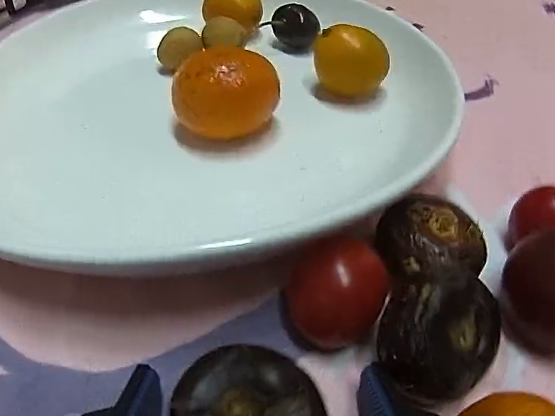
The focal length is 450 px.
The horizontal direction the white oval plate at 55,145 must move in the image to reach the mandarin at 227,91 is right.
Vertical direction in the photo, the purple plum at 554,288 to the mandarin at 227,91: up.
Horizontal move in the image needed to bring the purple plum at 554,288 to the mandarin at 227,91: left.
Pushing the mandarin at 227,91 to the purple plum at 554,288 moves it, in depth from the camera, closer
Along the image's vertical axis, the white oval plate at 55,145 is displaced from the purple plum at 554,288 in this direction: up.
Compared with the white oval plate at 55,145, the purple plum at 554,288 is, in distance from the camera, closer.
